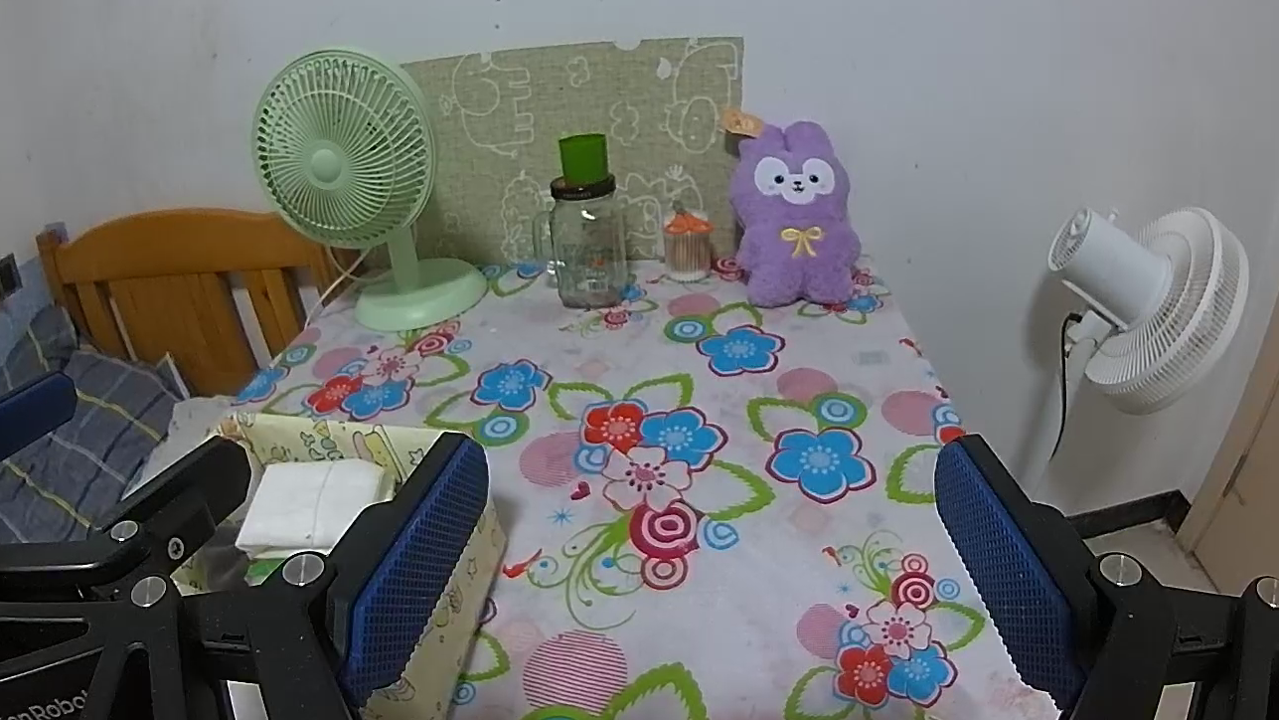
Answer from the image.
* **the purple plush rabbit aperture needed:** 4.7 in
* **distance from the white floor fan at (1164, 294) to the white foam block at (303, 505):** 33.7 in
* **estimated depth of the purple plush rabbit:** 26.4 in
